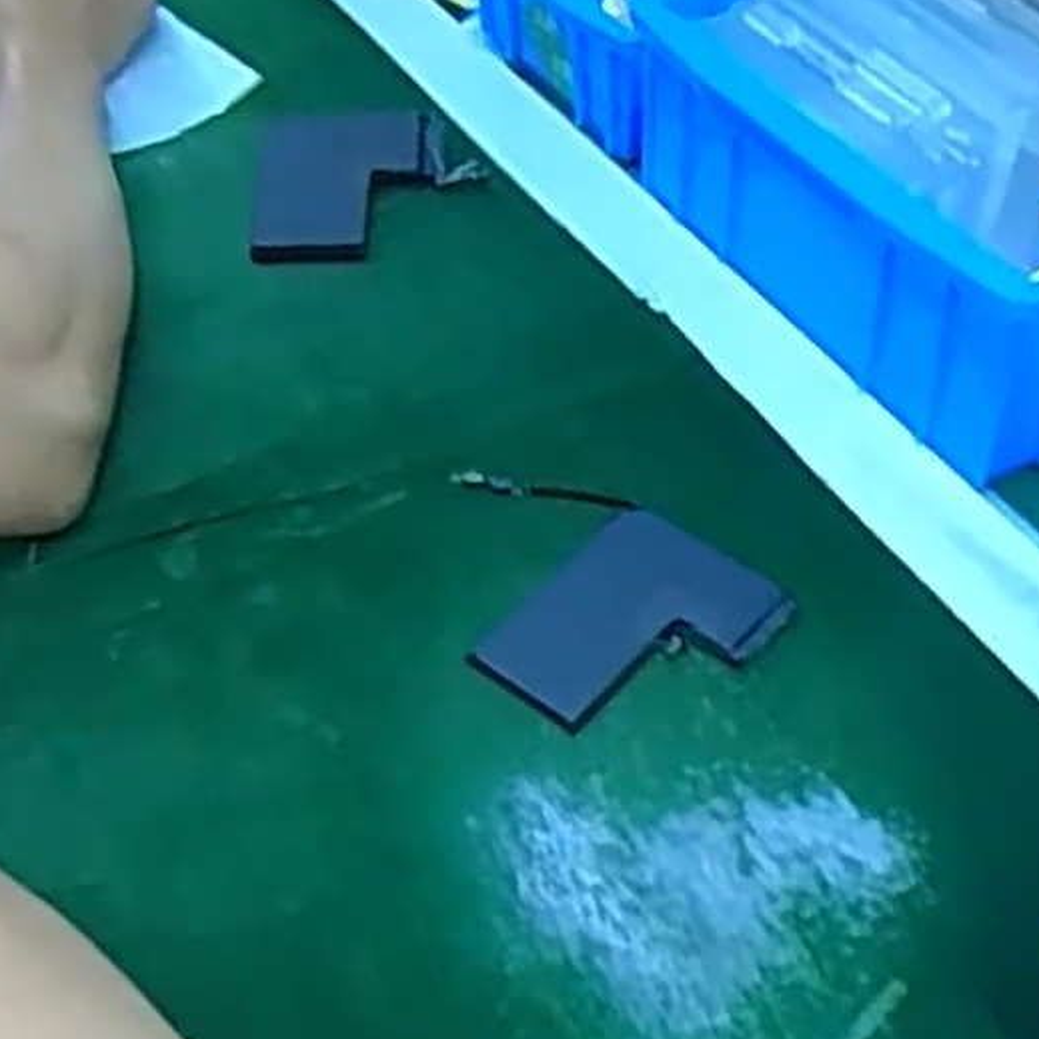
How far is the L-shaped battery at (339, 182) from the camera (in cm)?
60.9
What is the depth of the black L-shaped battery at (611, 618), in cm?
44.3
